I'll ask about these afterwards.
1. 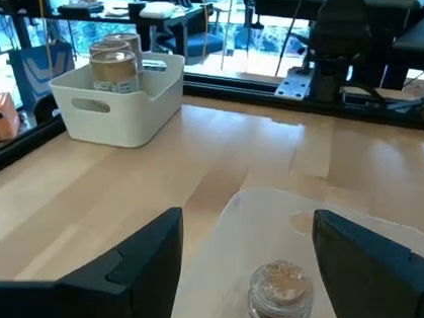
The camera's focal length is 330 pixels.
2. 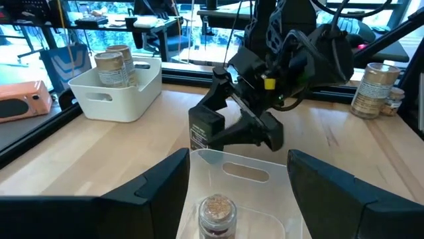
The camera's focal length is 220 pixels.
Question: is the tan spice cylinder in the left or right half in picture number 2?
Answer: right

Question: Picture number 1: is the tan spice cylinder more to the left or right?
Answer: left

